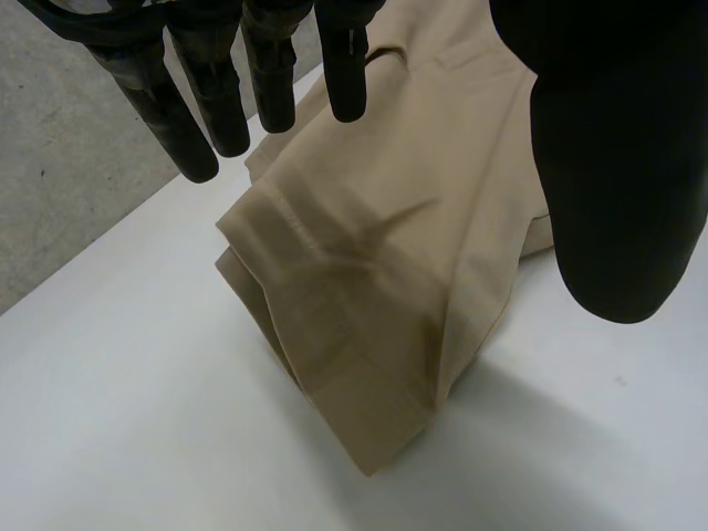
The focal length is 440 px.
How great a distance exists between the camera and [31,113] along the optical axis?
500 millimetres

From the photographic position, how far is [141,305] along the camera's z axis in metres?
0.385

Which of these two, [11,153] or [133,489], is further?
[11,153]

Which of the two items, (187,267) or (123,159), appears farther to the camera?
(123,159)

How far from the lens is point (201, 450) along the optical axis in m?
0.236

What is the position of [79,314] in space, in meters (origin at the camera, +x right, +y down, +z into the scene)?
(-0.274, 0.045, 0.428)

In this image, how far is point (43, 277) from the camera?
555 mm

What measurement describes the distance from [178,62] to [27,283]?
13.69 inches

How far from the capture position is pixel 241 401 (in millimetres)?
253

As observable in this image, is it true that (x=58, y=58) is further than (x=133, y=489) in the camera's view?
Yes

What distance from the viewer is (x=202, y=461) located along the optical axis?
0.231 metres

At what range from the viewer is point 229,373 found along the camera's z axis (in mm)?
274

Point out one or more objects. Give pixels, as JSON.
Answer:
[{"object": "folded hem", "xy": [344, 333]}]

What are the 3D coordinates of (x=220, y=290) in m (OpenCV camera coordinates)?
(-0.108, 0.017, 0.350)

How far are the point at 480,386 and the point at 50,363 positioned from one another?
0.374 meters

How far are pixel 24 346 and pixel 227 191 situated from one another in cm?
25.6

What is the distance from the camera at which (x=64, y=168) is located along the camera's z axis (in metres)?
0.534

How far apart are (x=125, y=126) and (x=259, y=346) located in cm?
43.4
